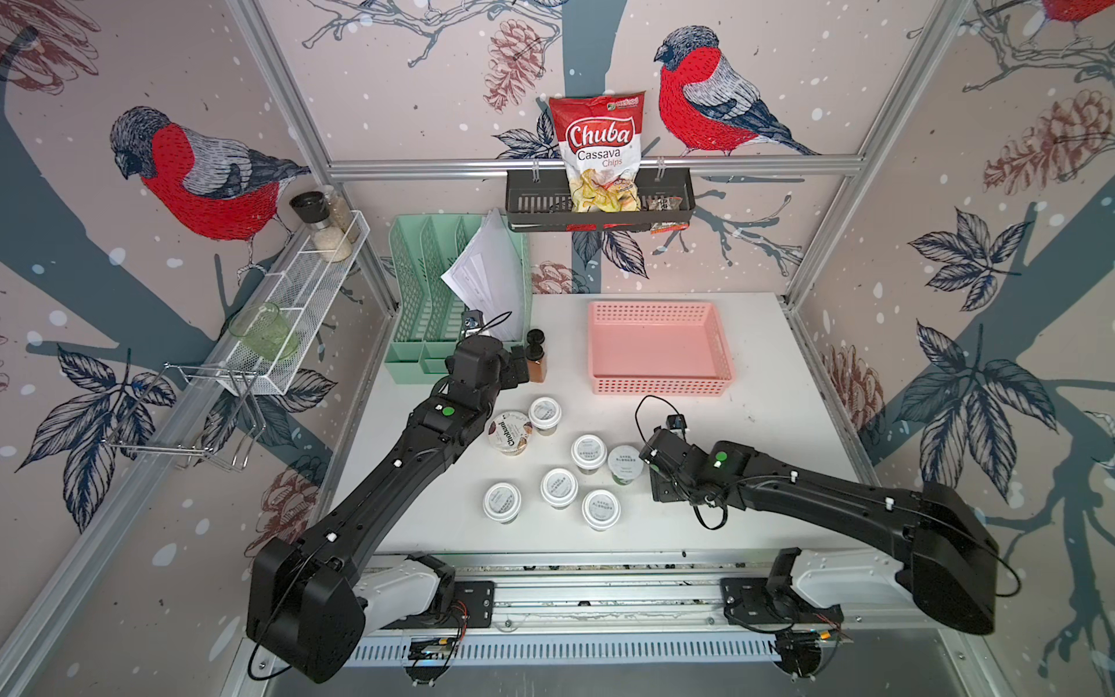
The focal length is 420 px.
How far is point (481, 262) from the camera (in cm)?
95.5
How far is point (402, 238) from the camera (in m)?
1.087
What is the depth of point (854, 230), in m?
1.019
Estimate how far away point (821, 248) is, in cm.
111.2
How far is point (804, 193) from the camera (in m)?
1.043
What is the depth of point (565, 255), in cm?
117.8
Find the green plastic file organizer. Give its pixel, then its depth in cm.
(424, 305), 123.2 cm
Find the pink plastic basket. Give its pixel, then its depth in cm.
(640, 348), 113.5 cm
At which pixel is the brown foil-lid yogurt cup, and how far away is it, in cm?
(510, 433), 91.3 cm
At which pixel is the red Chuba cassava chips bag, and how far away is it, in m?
(600, 180), 0.869 m
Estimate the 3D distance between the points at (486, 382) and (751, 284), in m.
0.931
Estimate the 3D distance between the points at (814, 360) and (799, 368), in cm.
10.4
